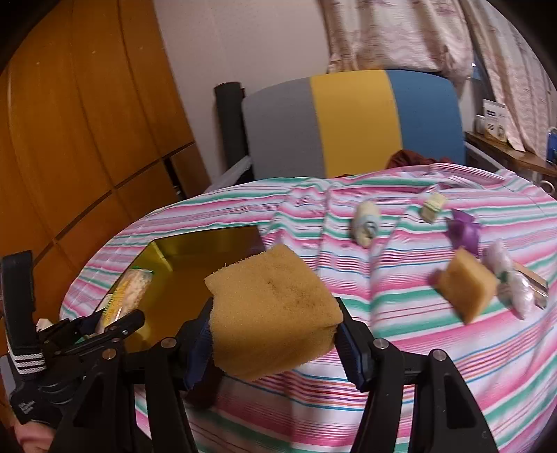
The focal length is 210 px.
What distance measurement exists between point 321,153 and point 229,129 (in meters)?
0.55

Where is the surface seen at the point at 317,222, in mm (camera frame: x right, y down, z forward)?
(81, -39, 386)

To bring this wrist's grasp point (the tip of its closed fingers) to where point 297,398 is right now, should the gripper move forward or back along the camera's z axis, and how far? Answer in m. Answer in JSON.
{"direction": "forward", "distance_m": 0.029}

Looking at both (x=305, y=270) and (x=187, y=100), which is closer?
(x=305, y=270)

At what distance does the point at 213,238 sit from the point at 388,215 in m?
0.33

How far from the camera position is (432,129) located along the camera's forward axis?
0.67 metres

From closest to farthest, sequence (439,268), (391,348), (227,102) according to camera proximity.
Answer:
1. (391,348)
2. (439,268)
3. (227,102)

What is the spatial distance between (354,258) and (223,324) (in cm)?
25.1

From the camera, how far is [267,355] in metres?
0.09

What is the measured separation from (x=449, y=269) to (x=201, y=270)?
0.39 meters

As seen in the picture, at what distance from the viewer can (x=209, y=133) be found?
4.243 feet

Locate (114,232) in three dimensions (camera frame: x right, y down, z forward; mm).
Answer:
(-734, -53, 788)

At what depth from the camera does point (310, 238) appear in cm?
35.5

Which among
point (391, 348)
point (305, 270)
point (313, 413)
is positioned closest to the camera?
point (391, 348)

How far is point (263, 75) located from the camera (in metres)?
0.96

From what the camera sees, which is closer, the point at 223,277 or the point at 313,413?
the point at 223,277

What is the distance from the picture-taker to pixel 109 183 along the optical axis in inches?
29.44

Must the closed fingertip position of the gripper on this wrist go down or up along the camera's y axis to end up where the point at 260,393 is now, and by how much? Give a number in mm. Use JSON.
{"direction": "down", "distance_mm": 114}

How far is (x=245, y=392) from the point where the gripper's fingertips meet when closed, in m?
0.13

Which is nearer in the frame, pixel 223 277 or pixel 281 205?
pixel 223 277

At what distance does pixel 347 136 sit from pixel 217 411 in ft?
3.33

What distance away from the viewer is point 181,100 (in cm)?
114.8

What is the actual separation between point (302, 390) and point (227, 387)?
8.3cm

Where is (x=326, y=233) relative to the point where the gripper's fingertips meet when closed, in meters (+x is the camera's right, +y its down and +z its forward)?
(0.084, -0.053, 0.209)

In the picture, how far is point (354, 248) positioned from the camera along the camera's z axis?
1.032 feet

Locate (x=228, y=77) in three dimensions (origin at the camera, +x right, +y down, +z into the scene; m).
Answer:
(-0.277, -1.029, 1.006)

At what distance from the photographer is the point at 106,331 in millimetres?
131
